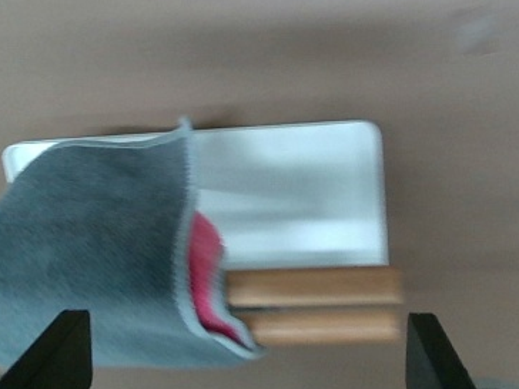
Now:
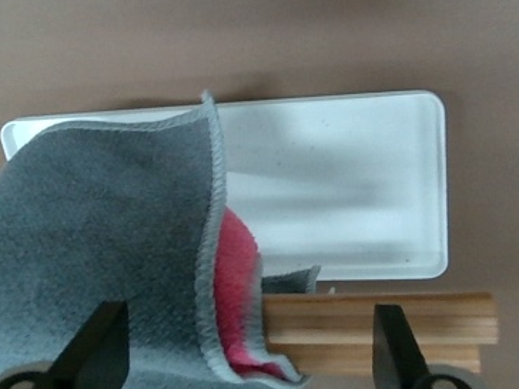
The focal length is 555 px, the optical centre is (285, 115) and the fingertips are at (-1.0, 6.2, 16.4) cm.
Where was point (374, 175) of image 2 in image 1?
[322, 190]
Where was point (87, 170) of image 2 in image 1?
[86, 177]
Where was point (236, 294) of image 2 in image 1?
[205, 266]
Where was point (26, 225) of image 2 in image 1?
[38, 218]
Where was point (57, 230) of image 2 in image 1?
[63, 221]
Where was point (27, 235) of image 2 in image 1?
[39, 226]
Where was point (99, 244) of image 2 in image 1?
[98, 231]
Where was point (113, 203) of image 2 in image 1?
[108, 202]
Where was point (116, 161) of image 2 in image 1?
[110, 171]
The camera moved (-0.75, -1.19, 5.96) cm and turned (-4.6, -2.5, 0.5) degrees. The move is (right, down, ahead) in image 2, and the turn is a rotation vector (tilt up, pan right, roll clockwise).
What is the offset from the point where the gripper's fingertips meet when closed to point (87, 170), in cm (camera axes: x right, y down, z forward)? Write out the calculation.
Match in image 1: (86, 177)
Lens distortion: small
Corrected for the turn = (86, 177) rotated by (4.6, 2.5, -0.5) degrees = (114, 133)
Shift in y = 133 - 170 = -37 px
Pixels from centre = 133 - 115 = 18 px
Depth = (focal length * move down - pixels from centre * move ahead) / shift = (555 * (-1.19) - 18 * 5.96) / (-37) = (-660.45 - 107.28) / (-37) = -767.73 / (-37) = 20.7 cm
Right of the camera = (x - centre x) * depth / focal length = (87 - 285) * 20.7 / 555 = -7.4 cm
Down from the camera = (y - centre y) * depth / focal length = (170 - 115) * 20.7 / 555 = 2.1 cm
Offset = (right, down, depth) - fingertips = (-7.4, 2.1, 20.7) - (-1.0, 6.2, 16.4) = (-6.4, -4.1, 4.3) cm
Would the fingertips close on that exact spot? no
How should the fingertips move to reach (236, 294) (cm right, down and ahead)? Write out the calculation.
Match in image 1: (205, 266)
Lens distortion: small
Corrected for the turn = (205, 266) rotated by (4.6, 2.5, -0.5) degrees = (232, 219)
Shift in y = 219 - 294 = -75 px
Pixels from centre = 219 - 115 = 104 px
Depth = (focal length * move down - pixels from centre * move ahead) / shift = (555 * (-1.19) - 104 * 5.96) / (-75) = (-660.45 - 619.84) / (-75) = -1280.29 / (-75) = 17.1 cm
Right of the camera = (x - centre x) * depth / focal length = (236 - 285) * 17.1 / 555 = -1.5 cm
Down from the camera = (y - centre y) * depth / focal length = (294 - 115) * 17.1 / 555 = 5.5 cm
Offset = (right, down, depth) - fingertips = (-1.5, 5.5, 17.1) - (-1.0, 6.2, 16.4) = (-0.5, -0.7, 0.7) cm
Would the fingertips close on that exact spot? maybe
